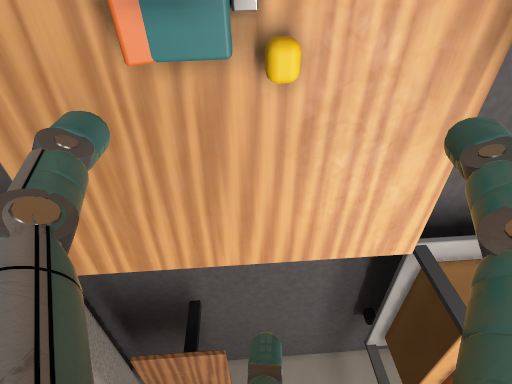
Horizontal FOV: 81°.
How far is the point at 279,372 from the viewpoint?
14.7 cm

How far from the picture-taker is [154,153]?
0.537 m

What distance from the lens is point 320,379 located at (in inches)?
106.22

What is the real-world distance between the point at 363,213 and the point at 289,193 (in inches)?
7.14

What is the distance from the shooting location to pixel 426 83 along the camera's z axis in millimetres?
487

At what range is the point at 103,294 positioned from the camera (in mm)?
2051

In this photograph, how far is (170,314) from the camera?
7.431ft

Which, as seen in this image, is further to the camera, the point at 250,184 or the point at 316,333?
the point at 316,333

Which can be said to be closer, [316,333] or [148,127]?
[148,127]

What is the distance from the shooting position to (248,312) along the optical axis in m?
2.316

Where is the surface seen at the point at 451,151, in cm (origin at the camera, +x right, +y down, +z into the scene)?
(6.7, -1.4, 10.4)

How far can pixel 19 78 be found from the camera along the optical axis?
1.456ft

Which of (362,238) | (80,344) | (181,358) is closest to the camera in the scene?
(80,344)

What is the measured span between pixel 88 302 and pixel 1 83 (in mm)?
2054

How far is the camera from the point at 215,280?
6.659 ft

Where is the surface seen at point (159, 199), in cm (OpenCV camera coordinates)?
(-19.3, 1.5, 60.5)

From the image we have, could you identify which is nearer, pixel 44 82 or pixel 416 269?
pixel 44 82

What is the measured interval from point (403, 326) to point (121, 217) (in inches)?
73.56

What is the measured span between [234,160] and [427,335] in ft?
5.349

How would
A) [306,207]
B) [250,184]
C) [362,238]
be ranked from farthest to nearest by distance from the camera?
[362,238], [306,207], [250,184]

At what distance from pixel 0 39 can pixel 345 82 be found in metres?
0.495

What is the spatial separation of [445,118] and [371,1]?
0.249 meters

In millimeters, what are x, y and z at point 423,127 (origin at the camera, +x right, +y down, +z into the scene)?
(298, -115, 538)
